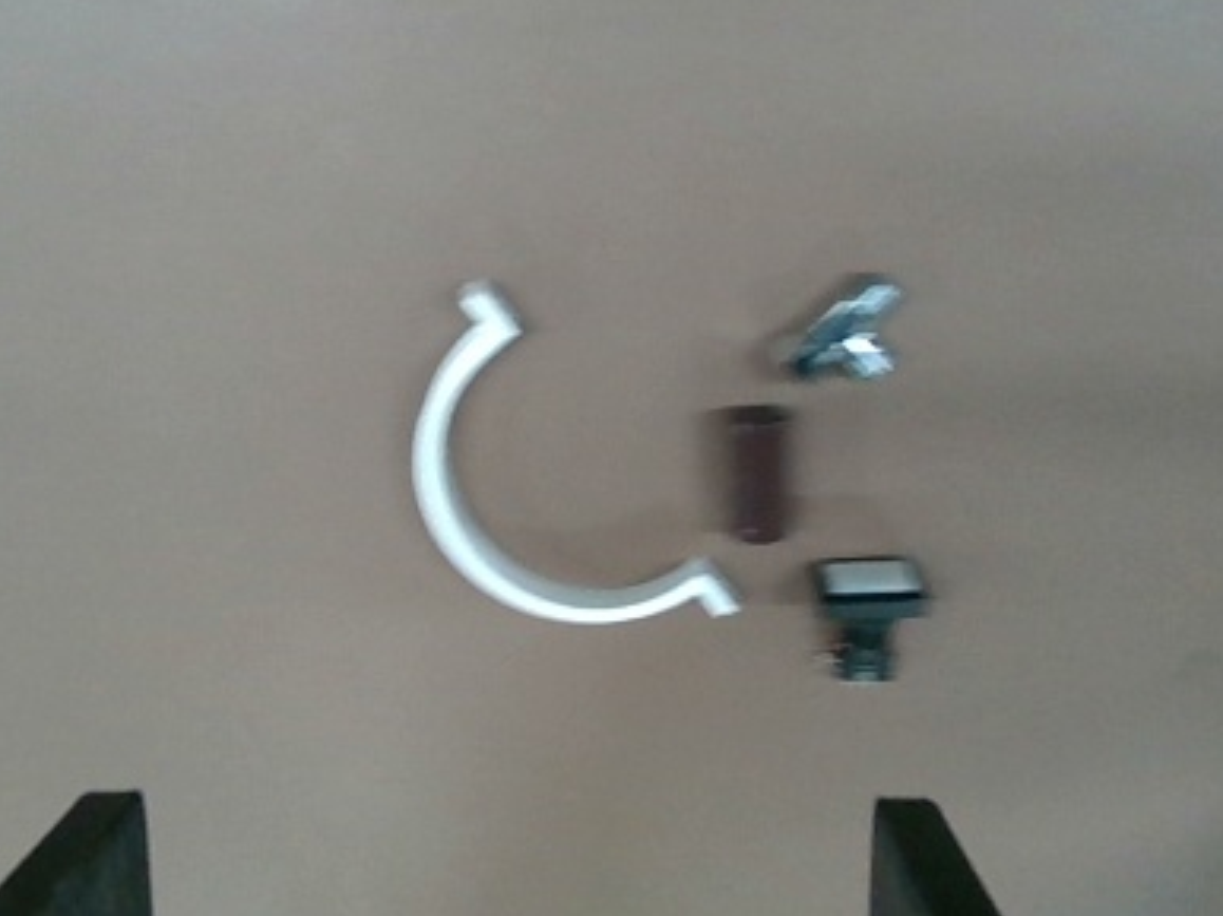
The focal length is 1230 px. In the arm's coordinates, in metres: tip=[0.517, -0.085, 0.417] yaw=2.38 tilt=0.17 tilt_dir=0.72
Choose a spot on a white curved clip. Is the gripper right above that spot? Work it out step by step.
White curved clip: at (508, 581)
Where the gripper would land: (576, 302)
Offset right in the image ~ -0.036 m
Offset up in the image ~ -0.134 m
Image right, in the arm's axes = (cos(yaw), sin(yaw)) = (cos(2.38), sin(2.38)) = (-0.724, 0.690)
Image up, in the arm's axes = (-sin(yaw), cos(yaw)) = (-0.690, -0.724)
Move = offset right * image right + offset up * image up = -0.036 * (-0.724, 0.690) + (-0.134) * (-0.690, -0.724) = (0.119, 0.072) m
Target = tip + move = (0.517, -0.085) + (0.119, 0.072) = (0.636, -0.013) m
Distance to move = sqrt(0.119**2 + 0.072**2) = 0.139 m
Lined up (within 0.02 m)? 0.139 >= 0.02, so no
